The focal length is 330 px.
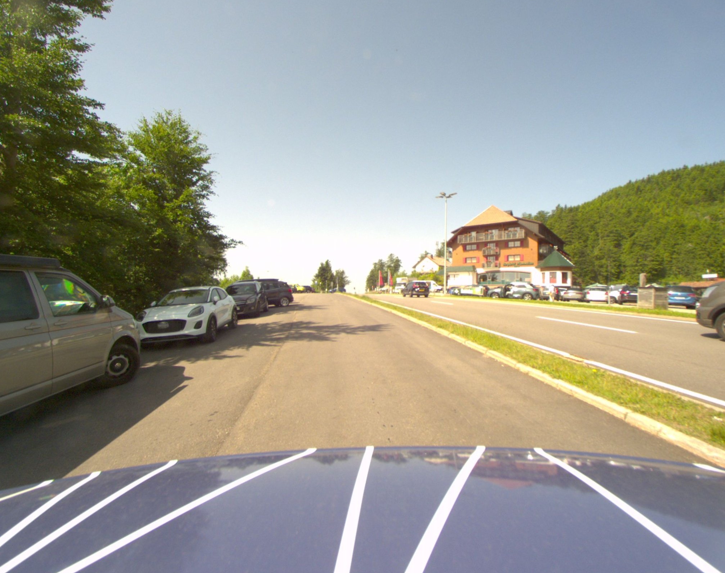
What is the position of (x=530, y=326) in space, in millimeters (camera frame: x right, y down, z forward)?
(5486, 1288, 10470)

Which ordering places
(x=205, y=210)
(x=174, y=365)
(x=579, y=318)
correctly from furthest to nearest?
(x=205, y=210), (x=579, y=318), (x=174, y=365)

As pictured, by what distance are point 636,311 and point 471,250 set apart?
62273mm

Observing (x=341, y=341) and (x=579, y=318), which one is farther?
(x=579, y=318)

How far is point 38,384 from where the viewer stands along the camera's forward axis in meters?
3.91

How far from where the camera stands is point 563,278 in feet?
199

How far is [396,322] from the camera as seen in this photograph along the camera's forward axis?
1238 centimetres

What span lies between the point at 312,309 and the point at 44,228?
40.4 ft

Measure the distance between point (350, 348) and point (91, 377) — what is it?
4.71 meters

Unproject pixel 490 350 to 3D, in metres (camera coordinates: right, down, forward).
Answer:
(2.61, 1.29, 6.54)

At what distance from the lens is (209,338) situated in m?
8.74

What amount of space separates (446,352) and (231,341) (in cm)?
612

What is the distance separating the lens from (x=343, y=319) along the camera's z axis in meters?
13.4

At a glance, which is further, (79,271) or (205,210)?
(205,210)

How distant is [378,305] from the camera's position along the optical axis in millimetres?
19604

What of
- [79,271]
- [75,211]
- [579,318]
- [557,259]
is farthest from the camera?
[557,259]

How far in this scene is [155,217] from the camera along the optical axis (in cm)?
1333

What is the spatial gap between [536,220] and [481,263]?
13.5 metres

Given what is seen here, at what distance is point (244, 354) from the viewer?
7726 mm

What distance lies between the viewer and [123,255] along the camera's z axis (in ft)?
41.9

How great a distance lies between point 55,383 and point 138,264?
10121 mm

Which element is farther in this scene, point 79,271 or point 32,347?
point 79,271

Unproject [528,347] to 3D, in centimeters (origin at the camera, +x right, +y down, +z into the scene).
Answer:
(375, 137, 727)
